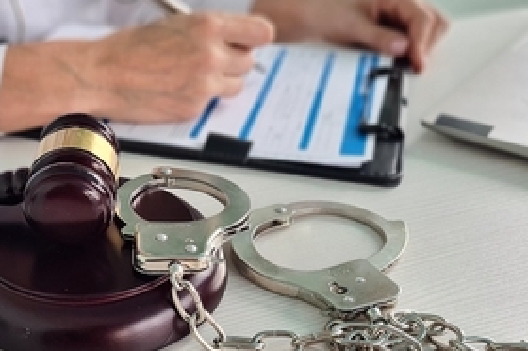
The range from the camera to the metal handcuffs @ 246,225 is 60.3 cm.
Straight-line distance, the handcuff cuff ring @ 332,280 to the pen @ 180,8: 36.0 cm.
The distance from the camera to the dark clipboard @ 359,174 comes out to 69.8 cm.
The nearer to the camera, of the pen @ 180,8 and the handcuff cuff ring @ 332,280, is the handcuff cuff ring.
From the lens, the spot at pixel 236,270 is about 61.7 cm away.
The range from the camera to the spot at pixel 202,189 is 64.2 cm.
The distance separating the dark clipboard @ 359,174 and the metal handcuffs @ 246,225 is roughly 12.4 cm.
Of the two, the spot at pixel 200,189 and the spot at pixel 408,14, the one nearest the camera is the spot at pixel 200,189.
